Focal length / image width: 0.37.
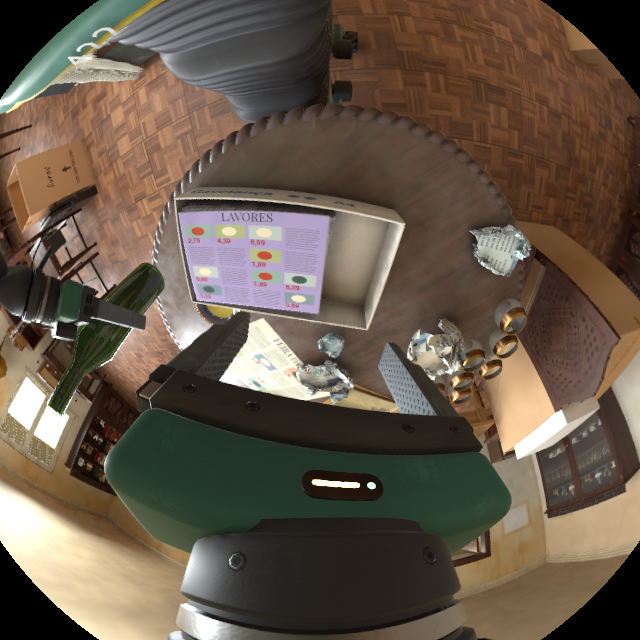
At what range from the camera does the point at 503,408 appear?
1019 millimetres

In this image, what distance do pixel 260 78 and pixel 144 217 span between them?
1.394m

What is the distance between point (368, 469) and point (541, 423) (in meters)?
1.267

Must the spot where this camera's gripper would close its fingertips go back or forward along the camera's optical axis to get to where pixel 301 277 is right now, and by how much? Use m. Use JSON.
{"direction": "forward", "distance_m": 0.229}

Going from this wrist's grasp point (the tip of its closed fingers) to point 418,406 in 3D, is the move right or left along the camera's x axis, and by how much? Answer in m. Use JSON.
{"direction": "right", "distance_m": 0.056}

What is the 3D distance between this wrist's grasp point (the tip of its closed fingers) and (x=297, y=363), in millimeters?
560

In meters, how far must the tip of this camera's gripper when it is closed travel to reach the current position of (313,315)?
0.315

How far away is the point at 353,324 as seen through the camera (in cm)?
49.6

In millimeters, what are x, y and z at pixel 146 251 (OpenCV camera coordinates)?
(-1247, -492, 1313)

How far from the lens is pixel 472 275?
1.539 ft

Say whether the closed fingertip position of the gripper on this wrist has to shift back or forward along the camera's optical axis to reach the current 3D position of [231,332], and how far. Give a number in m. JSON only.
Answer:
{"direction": "back", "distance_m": 0.050}

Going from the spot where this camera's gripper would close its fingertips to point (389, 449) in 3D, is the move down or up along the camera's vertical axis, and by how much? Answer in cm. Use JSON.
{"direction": "down", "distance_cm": 2.0}

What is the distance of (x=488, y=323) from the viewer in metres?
0.560

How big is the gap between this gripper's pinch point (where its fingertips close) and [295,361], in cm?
55.3

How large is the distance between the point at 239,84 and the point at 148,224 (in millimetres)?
1339

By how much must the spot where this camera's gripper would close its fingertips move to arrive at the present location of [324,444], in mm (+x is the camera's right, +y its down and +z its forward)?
(3, 16, -129)

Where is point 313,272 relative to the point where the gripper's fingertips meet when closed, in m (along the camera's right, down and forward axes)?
(-0.009, -0.100, 0.220)

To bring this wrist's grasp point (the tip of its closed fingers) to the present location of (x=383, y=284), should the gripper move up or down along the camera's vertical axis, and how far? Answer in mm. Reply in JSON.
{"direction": "up", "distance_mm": 82}

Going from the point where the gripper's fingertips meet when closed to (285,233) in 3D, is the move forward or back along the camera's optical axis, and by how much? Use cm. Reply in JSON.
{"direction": "forward", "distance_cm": 17.4}

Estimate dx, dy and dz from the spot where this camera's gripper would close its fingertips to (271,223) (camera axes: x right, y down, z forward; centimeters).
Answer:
(-7.5, -17.2, 16.3)
